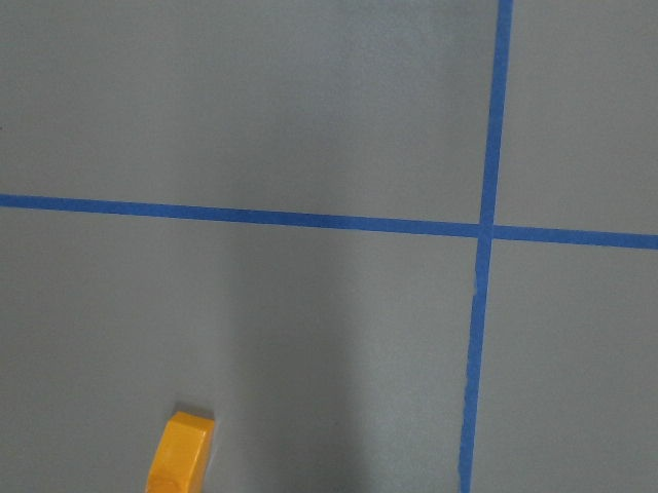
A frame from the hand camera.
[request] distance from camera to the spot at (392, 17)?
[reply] approximately 34.2 cm
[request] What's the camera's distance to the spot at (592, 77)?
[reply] approximately 33.0 cm
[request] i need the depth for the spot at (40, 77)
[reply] approximately 37.2 cm
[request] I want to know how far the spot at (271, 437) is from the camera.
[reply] approximately 36.8 cm
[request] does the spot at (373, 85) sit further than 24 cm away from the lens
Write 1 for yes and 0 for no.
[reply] 1
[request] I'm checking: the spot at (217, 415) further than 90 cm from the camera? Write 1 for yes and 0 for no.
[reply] 0
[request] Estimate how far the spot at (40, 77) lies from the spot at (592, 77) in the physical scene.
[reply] approximately 41.3 cm
